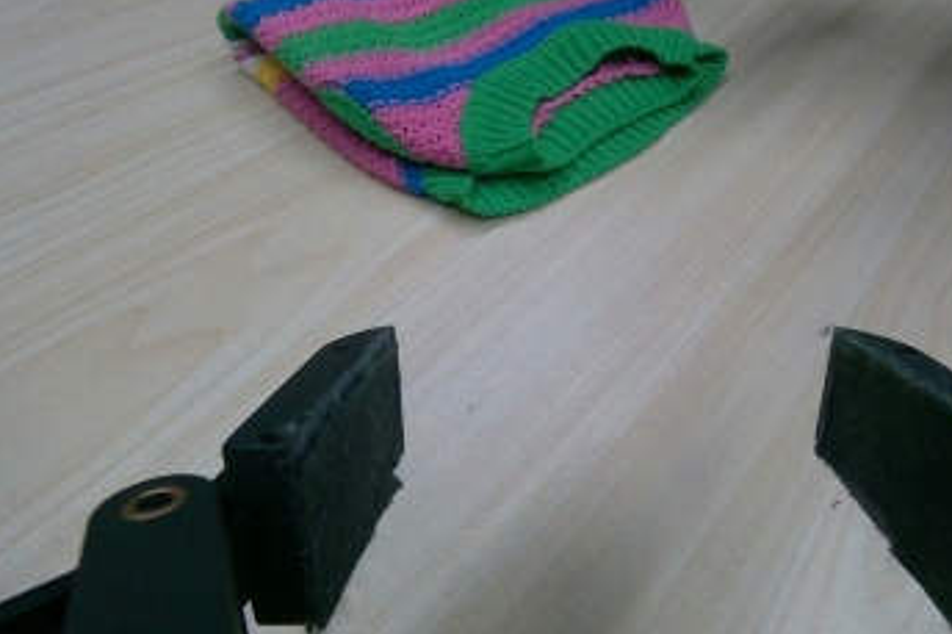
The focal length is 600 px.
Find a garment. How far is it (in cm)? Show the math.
Pixel: (482, 89)
Endpoints: (286, 106), (693, 106)
Size in pixels = 693 - 286 = 407 px
True size: about 15.3 cm
Depth = focal length * true size / size in pixels = 600 * 15.3 / 407 = 22.6 cm
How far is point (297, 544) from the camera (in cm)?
6.6
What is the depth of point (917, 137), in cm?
24.5
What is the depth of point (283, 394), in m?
0.074
